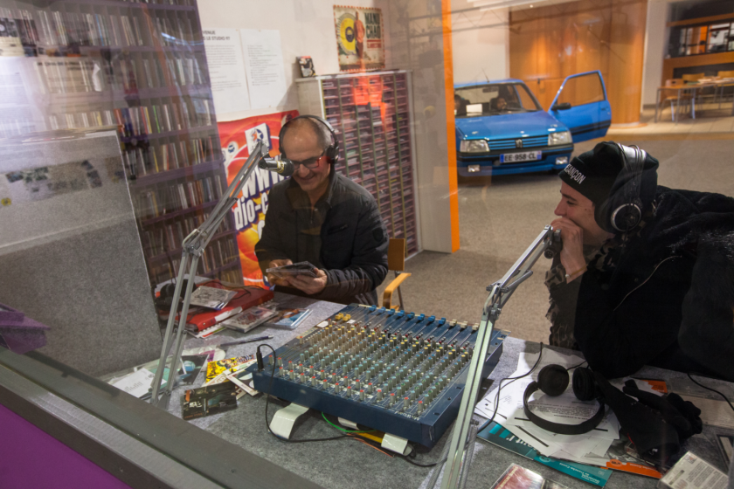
From this vantage point, how far off is the spot at column 516, row 89?
(a) 187cm (b) 388cm
(a)

Depth estimate for the black beanie hat at column 605, row 174, please.
(a) 93cm (b) 327cm (c) 142cm (d) 215cm
(c)

whats closer to the camera the man wearing glasses at column 321, row 223 or the black headphones at column 624, row 194
(a) the black headphones (b) the man wearing glasses
(a)

camera distance: the spot at column 287, row 79 less than the metal mic stand at column 192, row 258?
(a) Yes (b) No
(b)

